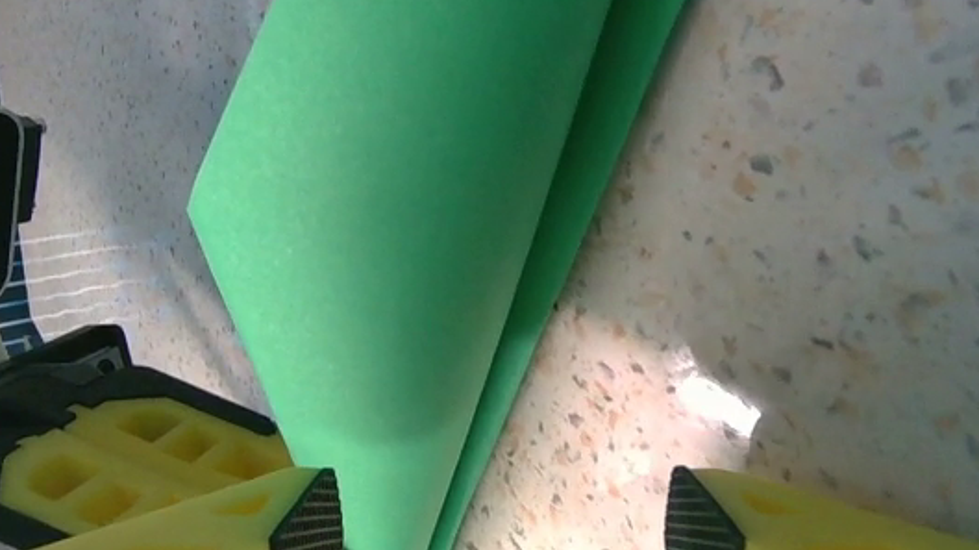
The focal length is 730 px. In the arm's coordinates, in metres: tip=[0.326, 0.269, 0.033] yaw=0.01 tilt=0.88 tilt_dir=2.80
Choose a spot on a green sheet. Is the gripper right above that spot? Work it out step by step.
Green sheet: at (450, 65)
Where the gripper would land: (629, 441)
Gap right in the image ~ -0.006 m
Gap up in the image ~ 0.055 m
Image right, in the arm's axes = (cos(yaw), sin(yaw)) = (cos(0.01), sin(0.01)) = (1.000, 0.010)
Image up, in the arm's axes = (-sin(yaw), cos(yaw)) = (-0.010, 1.000)
Move = gap right * image right + gap up * image up = -0.006 * (1.000, 0.010) + 0.055 * (-0.010, 1.000) = (-0.007, 0.055) m
Goal = tip + move = (0.326, 0.269) + (-0.007, 0.055) = (0.319, 0.324) m
Length of the move = sqrt((-0.007)**2 + 0.055**2) = 0.055 m
Lined up (within 0.02 m)? 0.055 >= 0.02, so no
